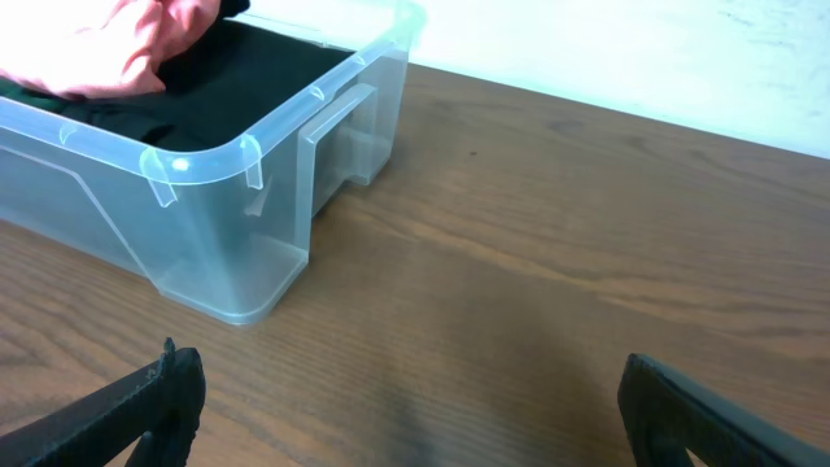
[request] lateral/vertical alignment correction for the pink cloth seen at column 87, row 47
[reply] left 19.4cm, up 6.8cm
[request] how far forward must the claw go to be level with the pink cloth
[reply] 19.8cm
